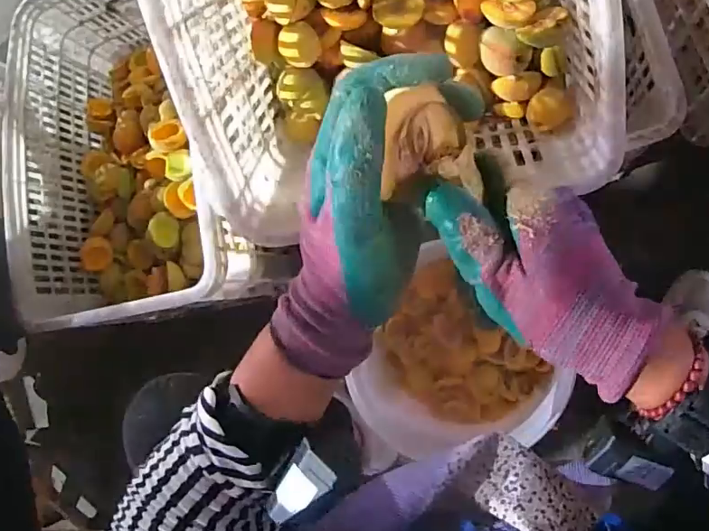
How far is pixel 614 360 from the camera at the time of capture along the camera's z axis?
237 mm

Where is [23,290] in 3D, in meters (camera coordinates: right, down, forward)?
(-0.476, 0.048, 0.694)

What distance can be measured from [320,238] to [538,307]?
10.3 centimetres

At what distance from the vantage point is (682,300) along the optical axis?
66.5 cm

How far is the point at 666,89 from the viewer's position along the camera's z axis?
1.562 feet

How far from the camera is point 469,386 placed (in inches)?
26.98

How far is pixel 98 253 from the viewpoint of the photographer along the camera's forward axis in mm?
852

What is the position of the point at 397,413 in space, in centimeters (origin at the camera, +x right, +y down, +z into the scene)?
(4.7, 18.0, 65.8)

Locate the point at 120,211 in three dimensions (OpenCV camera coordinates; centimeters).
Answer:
(-38.2, -7.7, 84.4)

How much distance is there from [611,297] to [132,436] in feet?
1.192

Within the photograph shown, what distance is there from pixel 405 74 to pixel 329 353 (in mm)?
144

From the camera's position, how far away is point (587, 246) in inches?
9.75

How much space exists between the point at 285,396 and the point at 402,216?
11.6 centimetres

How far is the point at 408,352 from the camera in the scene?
2.325 feet

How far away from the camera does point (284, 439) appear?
0.310 meters

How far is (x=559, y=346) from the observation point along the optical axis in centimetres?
24.3
